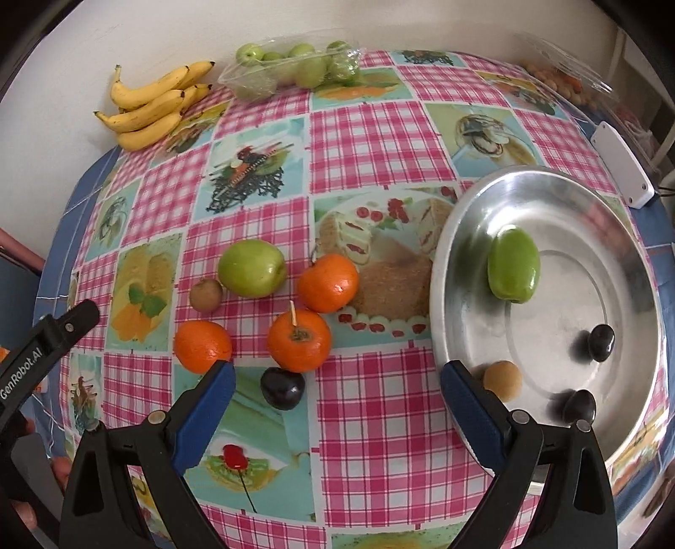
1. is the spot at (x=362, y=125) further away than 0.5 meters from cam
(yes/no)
no
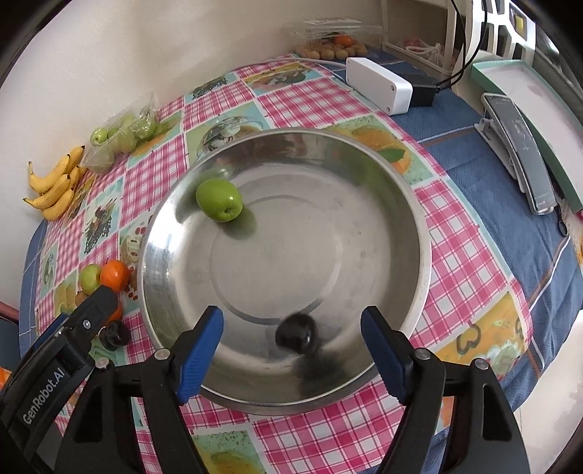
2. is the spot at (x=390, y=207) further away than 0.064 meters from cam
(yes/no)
yes
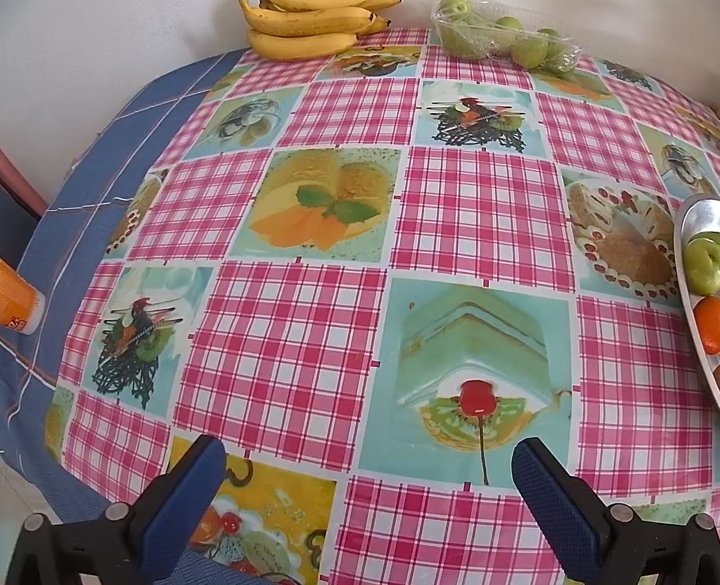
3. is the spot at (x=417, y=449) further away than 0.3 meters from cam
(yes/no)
no
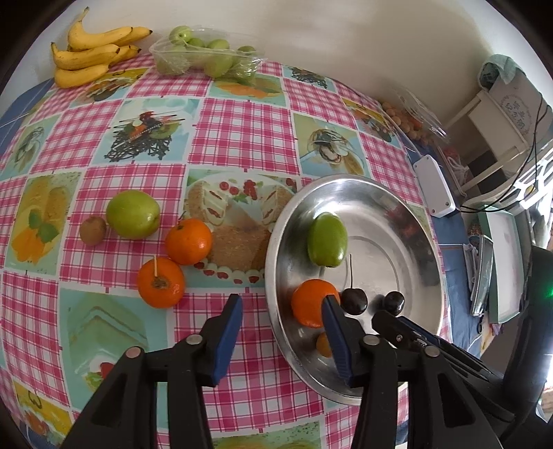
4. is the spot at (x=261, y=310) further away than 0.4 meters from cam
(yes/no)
no
